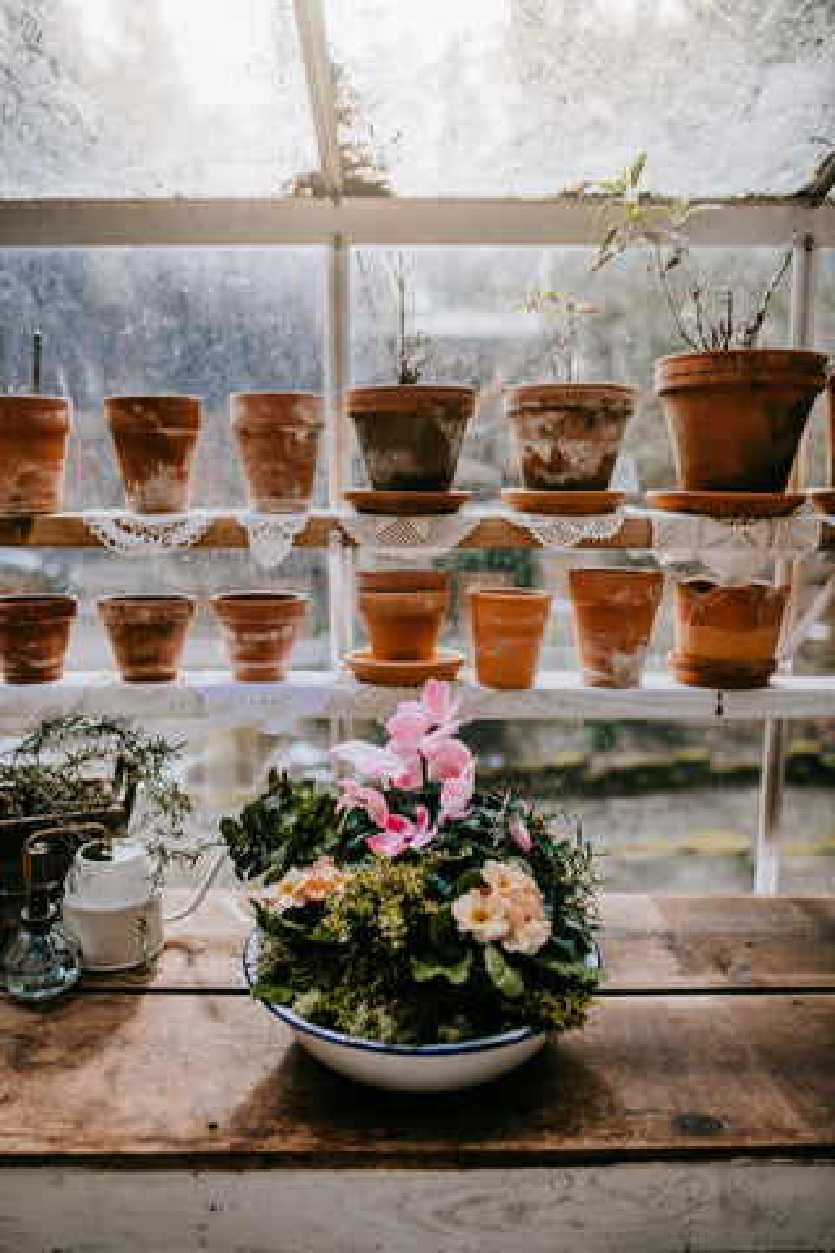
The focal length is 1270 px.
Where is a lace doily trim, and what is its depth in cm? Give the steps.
Pixel: (731, 541)
Edges: (653, 541), (818, 541)
Span in the image = 818 − 653 = 165 px
Real span ≈ 17.6 cm
Depth = focal length × real span ÷ span in the image = 1270 × 17.6 ÷ 165 = 135.5 cm
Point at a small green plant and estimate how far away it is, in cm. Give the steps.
Pixel: (679, 264)
Edges: (601, 184), (755, 345)
Span in the image = √((755 − 601)² + (345 − 184)²) = 223 px
Real span ≈ 26.9 cm
Depth = focal length × real span ÷ span in the image = 1270 × 26.9 ÷ 223 = 153.2 cm
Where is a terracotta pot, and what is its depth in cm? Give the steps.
Pixel: (567, 434)
Edges: (517, 450), (632, 411)
Span in the image = √((632 − 517)² + (450 − 411)²) = 121 px
Real span ≈ 13.0 cm
Depth = focal length × real span ÷ span in the image = 1270 × 13.0 ÷ 121 = 136.4 cm
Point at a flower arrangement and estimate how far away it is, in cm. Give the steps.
Pixel: (418, 894)
Edges: (228, 818), (598, 977)
Span in the image = √((598 − 228)² + (977 − 818)²) = 403 px
Real span ≈ 34.4 cm
Depth = focal length × real span ÷ span in the image = 1270 × 34.4 ÷ 403 = 108.4 cm
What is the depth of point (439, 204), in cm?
152.2
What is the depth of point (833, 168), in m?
1.459
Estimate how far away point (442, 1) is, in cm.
134.9
